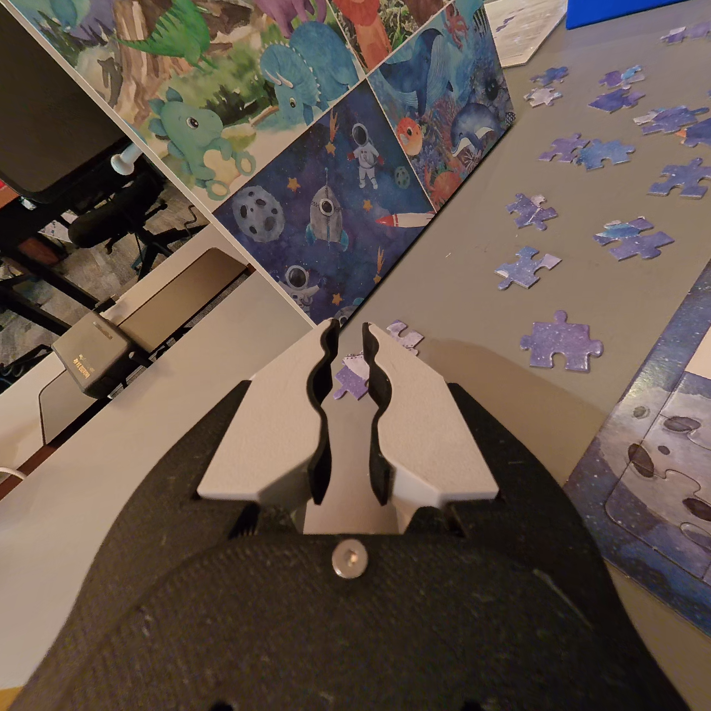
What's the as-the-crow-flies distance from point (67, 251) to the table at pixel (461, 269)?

Approximately 407.2 cm.

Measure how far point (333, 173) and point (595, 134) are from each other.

Approximately 23.2 cm.

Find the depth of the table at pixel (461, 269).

Approximately 22.4 cm.

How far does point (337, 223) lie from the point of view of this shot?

Approximately 21.3 cm.

